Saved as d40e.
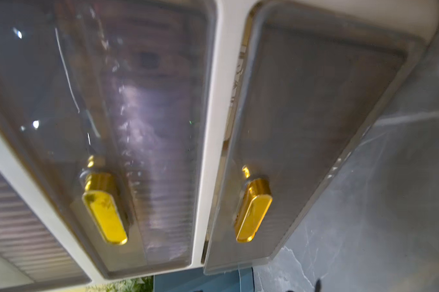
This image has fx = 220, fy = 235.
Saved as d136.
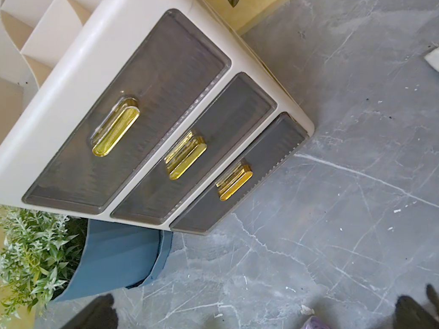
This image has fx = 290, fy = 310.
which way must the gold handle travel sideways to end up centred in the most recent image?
right
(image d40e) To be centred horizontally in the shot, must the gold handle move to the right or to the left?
right
